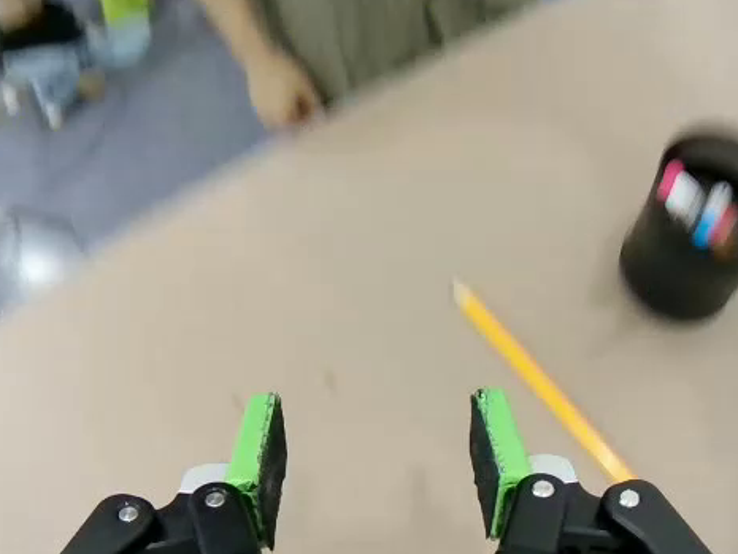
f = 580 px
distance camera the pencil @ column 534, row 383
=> 12.4 in.
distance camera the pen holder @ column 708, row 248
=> 9.3 in.
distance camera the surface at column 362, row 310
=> 14.0 in.
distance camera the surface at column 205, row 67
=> 70.9 in.
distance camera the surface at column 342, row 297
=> 14.2 in.
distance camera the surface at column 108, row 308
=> 15.1 in.
